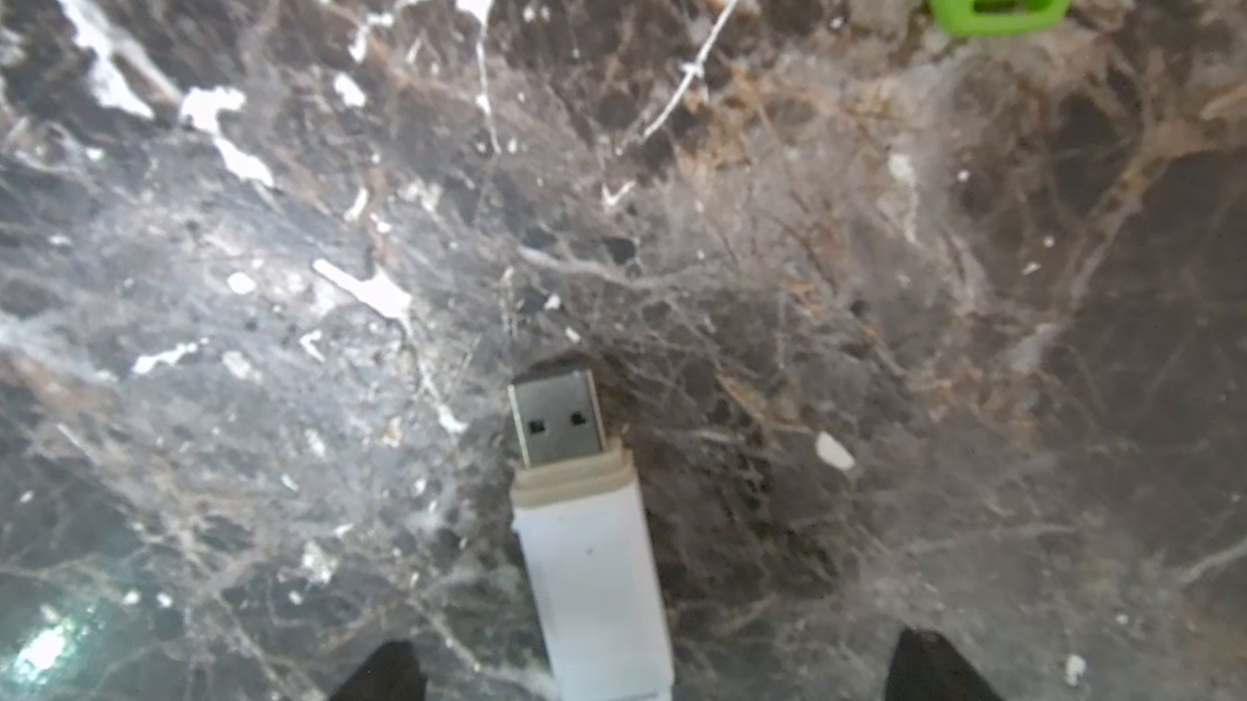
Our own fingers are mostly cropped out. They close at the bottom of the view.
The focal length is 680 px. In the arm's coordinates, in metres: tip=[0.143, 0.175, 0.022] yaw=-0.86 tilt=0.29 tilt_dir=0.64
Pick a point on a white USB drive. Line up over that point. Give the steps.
White USB drive: pixel (590, 576)
Spot straight below the gripper: (661, 639)
Error right in the image ≈ -0.011 m
Error up in the image ≈ 0.011 m
Image right, in the arm's axes = (cos(yaw), sin(yaw)) = (cos(-0.86), sin(-0.86)) = (0.652, -0.758)
Image up, in the arm's axes = (-sin(yaw), cos(yaw)) = (0.758, 0.652)
Move = error right × image right + error up × image up = -0.011 × (0.652, -0.758) + 0.011 × (0.758, 0.652) = (0.001, 0.016) m
Goal = tip + move = (0.143, 0.175) + (0.001, 0.016) = (0.144, 0.191) m
Distance to move = √(0.001² + 0.016²) = 0.016 m
Already lined up (within 0.02 m)? 0.016 < 0.02, so yes
